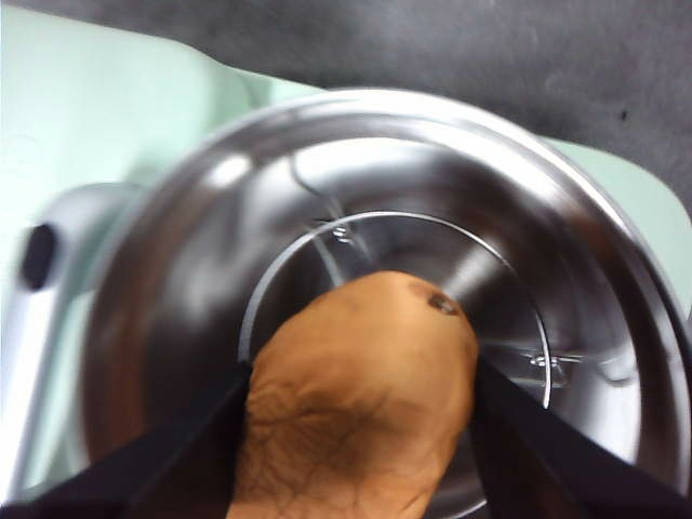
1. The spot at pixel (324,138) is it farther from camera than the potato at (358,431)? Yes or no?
yes
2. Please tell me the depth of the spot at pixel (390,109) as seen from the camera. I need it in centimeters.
I'd say 11.9cm.
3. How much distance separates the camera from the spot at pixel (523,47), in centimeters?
Depth: 23.8cm.
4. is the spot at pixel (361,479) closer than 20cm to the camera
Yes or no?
yes
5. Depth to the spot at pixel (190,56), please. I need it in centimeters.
Maybe 18.6cm.
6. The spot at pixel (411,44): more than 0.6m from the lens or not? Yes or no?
no
